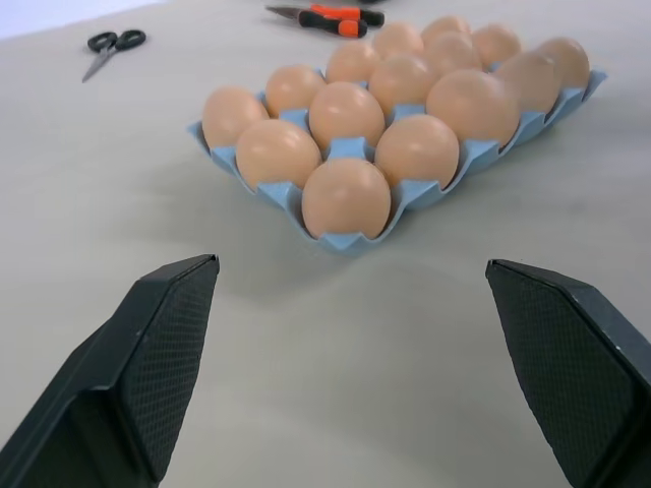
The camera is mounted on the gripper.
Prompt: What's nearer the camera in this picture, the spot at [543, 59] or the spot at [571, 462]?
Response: The spot at [571, 462].

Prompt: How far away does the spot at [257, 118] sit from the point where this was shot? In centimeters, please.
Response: That's 22.5 centimeters.

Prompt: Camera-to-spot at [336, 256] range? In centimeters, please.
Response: It's 21.2 centimeters away.

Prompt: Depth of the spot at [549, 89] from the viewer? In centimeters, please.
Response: The spot at [549, 89] sits about 22.4 centimeters away.

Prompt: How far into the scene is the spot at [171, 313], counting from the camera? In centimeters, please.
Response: Around 7.2 centimeters.

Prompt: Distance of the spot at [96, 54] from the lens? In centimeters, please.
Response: The camera is 47.2 centimeters from the spot at [96, 54].

